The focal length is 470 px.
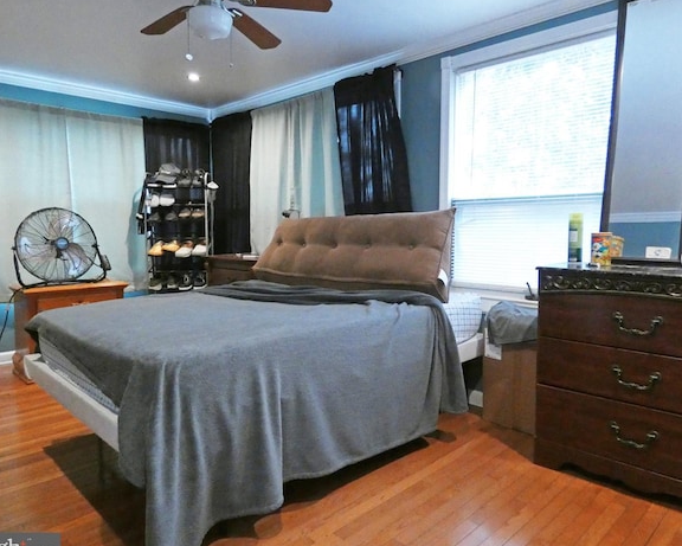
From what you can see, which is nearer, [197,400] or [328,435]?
[197,400]

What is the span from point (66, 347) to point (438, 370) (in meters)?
1.53

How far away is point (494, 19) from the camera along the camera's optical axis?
8.76 feet

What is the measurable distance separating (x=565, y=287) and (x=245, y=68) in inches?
107

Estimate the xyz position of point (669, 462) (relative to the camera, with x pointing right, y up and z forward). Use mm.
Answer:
(1189, -684, 1713)

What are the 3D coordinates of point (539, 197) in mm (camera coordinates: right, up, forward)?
(1124, 431, 2648)

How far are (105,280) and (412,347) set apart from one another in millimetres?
2690

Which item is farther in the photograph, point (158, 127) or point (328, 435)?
point (158, 127)

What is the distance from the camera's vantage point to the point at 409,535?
158cm

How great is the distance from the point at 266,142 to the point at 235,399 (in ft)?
10.3

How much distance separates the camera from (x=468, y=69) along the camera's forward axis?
113 inches

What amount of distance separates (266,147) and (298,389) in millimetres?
2991

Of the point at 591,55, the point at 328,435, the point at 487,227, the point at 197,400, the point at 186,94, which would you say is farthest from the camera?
the point at 186,94

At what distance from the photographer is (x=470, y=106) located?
2917mm

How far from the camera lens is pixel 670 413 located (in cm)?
170

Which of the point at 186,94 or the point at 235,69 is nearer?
the point at 235,69

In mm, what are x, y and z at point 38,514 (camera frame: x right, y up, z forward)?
(-1082, -863, 1700)

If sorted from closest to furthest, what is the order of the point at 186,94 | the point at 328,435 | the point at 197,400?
the point at 197,400 < the point at 328,435 < the point at 186,94

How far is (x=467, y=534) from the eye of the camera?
62.4 inches

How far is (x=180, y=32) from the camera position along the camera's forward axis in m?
2.79

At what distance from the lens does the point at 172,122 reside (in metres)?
4.42

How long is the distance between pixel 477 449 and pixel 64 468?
1846 millimetres

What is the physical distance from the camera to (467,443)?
2290 millimetres
